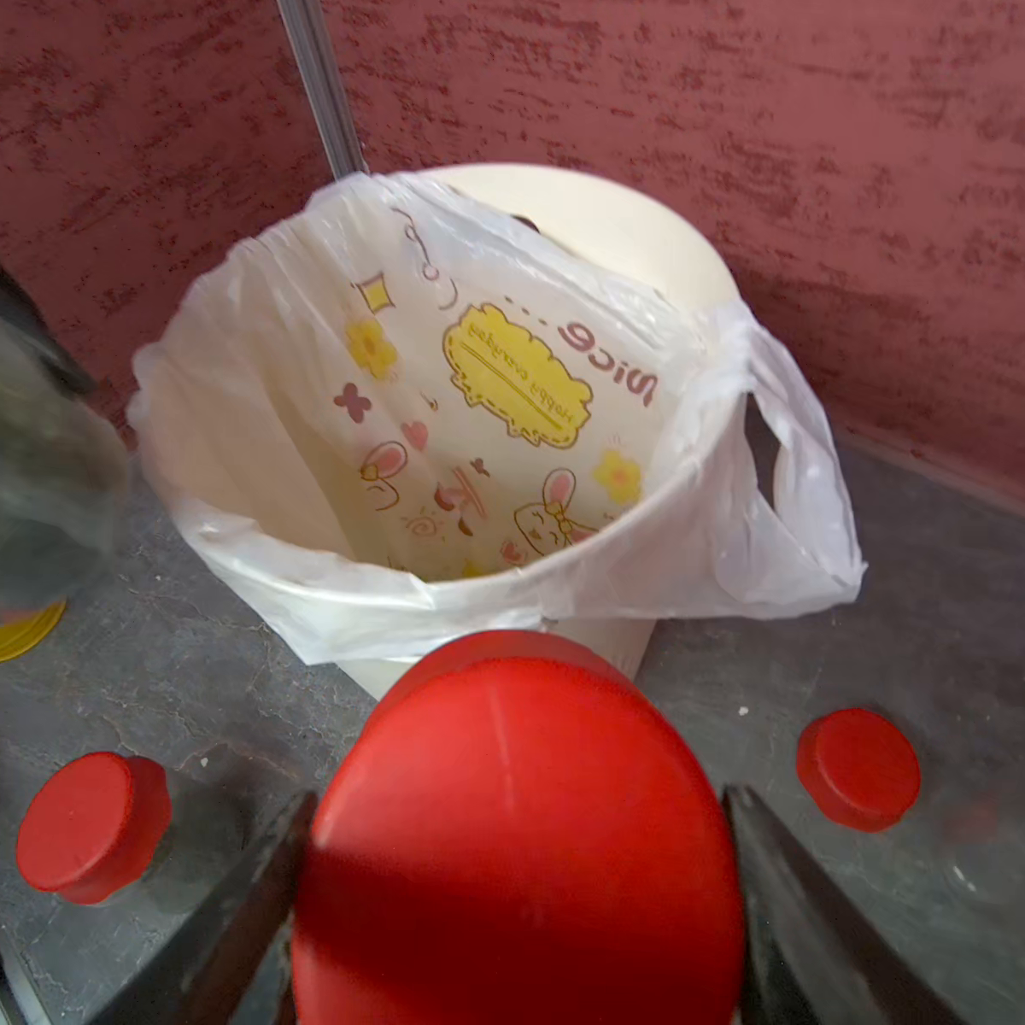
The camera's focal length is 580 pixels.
[request] If the white plastic bag near (x=424, y=396) were slid to the red lid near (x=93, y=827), which way would it move in the image, down or up?
[reply] Down
[request] The white plastic bag near (x=424, y=396) stays put; if you carried the red lid there, would you move it right or left across the image?
[reply] Right
[request] Is the red lid narrow enough to be grasped by fingers that can open only to 4 cm?
[reply] Nope
